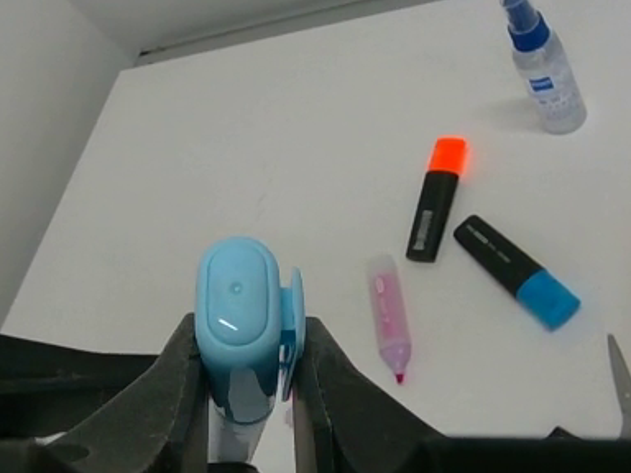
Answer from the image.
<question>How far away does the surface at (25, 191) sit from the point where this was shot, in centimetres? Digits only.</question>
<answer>88.9</answer>
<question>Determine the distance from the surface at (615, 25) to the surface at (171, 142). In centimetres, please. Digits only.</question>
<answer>47.2</answer>
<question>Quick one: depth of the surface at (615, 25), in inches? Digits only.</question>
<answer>20.4</answer>
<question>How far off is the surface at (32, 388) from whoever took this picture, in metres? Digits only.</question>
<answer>0.162</answer>
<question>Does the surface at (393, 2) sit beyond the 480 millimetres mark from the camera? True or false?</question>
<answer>True.</answer>
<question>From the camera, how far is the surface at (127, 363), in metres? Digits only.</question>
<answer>0.175</answer>
